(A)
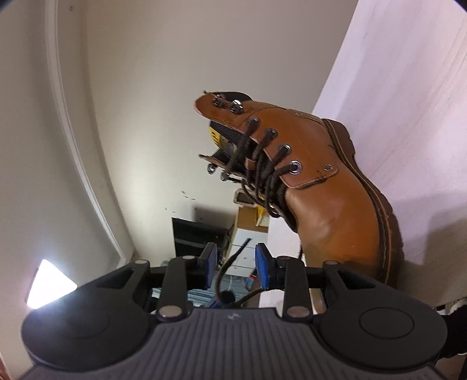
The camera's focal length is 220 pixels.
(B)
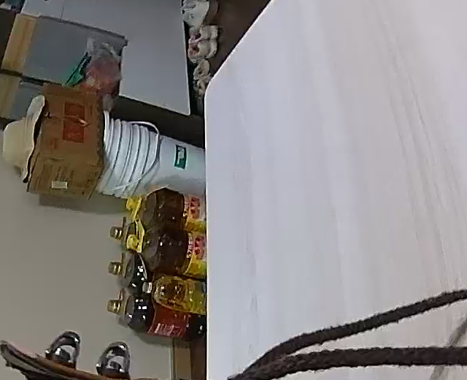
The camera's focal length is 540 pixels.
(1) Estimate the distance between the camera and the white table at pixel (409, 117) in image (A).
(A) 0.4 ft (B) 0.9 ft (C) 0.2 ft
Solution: A
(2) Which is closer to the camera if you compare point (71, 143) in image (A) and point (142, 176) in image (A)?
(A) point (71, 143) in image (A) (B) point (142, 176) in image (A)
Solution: A
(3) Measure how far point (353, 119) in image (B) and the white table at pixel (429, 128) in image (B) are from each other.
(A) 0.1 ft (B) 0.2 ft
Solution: B
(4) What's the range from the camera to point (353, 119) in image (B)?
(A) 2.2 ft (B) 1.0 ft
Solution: B
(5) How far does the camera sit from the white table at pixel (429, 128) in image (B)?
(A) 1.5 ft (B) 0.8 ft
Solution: B
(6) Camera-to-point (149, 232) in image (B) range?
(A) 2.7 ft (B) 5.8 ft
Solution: B
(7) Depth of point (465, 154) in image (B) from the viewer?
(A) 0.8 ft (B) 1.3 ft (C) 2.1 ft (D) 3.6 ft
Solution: A
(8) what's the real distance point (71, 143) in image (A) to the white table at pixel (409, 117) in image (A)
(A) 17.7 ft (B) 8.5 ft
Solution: B
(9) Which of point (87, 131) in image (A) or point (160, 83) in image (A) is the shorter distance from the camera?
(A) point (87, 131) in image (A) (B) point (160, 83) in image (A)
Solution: B
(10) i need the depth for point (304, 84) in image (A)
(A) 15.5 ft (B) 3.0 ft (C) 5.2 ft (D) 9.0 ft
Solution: C
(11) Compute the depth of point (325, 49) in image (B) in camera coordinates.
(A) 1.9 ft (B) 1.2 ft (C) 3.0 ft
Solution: B
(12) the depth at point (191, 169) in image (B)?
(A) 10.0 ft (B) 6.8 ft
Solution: B
